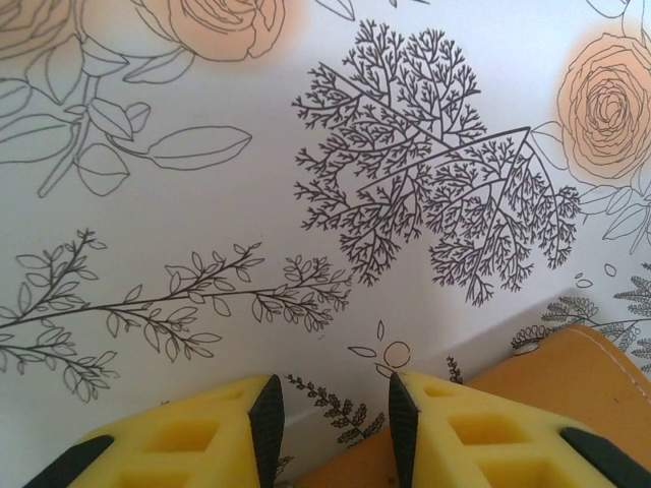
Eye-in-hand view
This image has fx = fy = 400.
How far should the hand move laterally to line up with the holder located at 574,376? Right by 5.9cm
